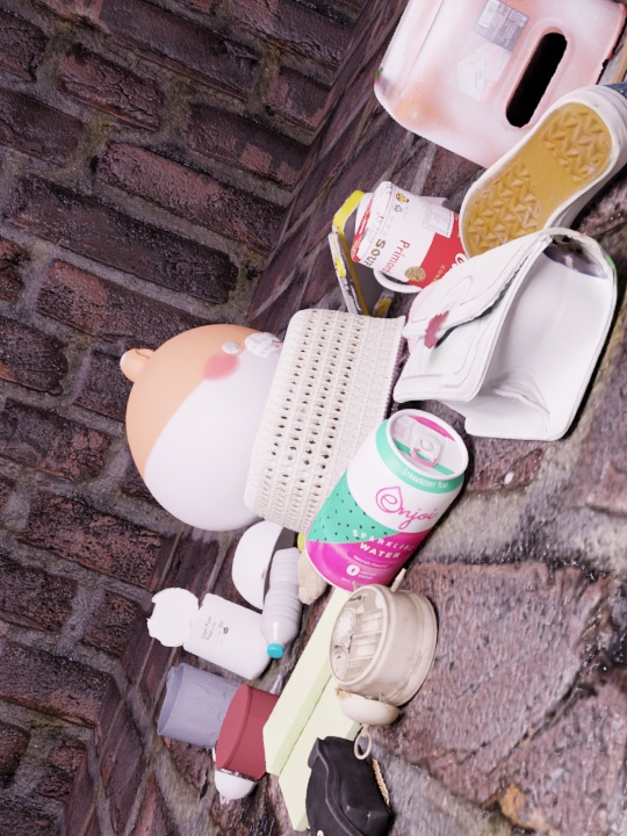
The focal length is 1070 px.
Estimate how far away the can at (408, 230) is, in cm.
108.7
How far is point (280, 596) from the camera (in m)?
1.204
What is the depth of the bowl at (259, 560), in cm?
131.8
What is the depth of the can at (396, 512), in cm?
91.3
